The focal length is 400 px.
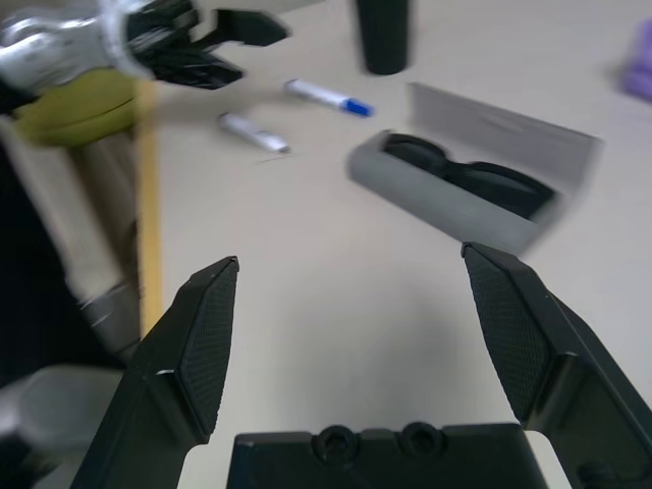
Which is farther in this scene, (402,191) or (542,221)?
(402,191)

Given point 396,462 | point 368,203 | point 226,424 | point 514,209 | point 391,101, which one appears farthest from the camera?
point 391,101

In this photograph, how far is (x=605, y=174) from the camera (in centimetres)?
30.6

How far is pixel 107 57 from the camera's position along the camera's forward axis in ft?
1.19

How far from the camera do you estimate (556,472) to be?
0.18 meters

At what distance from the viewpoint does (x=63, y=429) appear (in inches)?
16.45

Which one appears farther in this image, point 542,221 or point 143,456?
point 542,221

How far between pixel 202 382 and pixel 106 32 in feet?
1.21

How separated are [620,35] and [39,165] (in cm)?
123.5

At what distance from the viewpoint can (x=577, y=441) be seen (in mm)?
78

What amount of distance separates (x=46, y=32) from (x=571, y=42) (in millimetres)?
549

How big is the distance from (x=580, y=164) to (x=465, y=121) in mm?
92

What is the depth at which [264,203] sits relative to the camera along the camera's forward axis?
34.8cm

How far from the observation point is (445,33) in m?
0.55

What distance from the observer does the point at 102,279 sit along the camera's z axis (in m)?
1.36

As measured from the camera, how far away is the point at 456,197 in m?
0.28

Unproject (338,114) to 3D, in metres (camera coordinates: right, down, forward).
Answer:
(0.018, -0.141, 0.436)

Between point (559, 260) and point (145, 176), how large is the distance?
37.7 cm

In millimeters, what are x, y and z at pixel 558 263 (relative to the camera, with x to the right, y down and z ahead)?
(152, 12, 257)

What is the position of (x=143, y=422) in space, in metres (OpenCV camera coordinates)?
(-0.033, 0.033, 0.073)

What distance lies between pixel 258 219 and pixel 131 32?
193 millimetres

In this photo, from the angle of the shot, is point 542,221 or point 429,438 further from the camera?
point 542,221

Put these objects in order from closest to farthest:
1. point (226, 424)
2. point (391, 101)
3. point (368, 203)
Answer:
point (226, 424) < point (368, 203) < point (391, 101)
